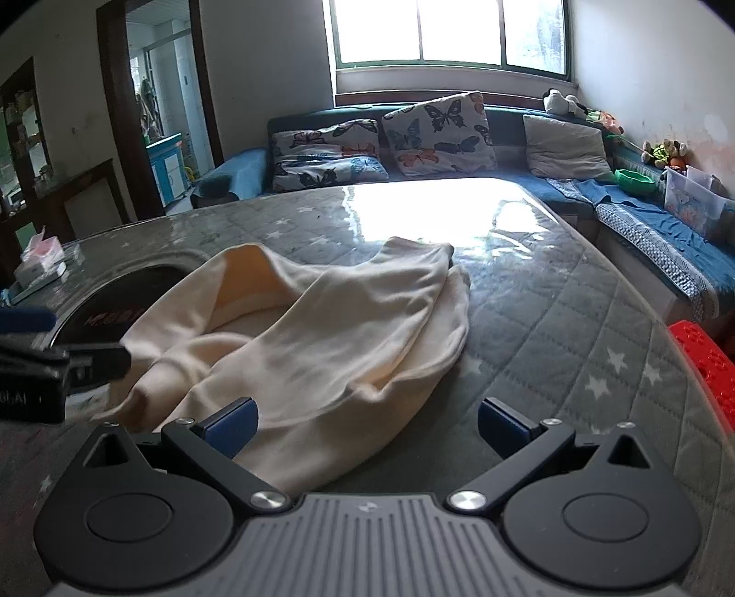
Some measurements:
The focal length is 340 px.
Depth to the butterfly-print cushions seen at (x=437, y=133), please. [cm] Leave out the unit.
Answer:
162.4
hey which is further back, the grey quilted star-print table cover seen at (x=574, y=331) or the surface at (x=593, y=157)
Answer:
surface at (x=593, y=157)
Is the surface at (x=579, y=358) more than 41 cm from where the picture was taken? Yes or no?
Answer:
No.
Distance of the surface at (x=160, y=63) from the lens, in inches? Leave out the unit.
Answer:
94.6
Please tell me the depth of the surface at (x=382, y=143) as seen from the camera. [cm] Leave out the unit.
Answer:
172.2
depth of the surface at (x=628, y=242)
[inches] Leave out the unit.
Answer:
43.7
